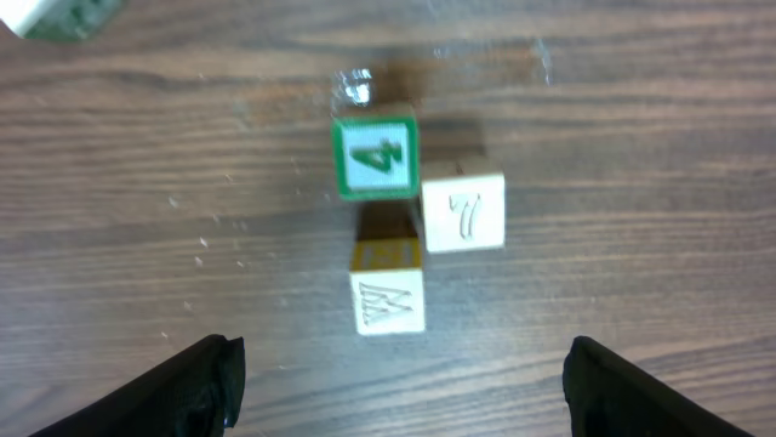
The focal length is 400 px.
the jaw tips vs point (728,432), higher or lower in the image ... Higher.
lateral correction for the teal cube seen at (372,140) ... Left 0.5 centimeters.
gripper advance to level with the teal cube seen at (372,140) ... 6.5 centimeters.
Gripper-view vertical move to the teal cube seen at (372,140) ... Up.
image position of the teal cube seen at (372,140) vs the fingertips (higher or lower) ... Higher.
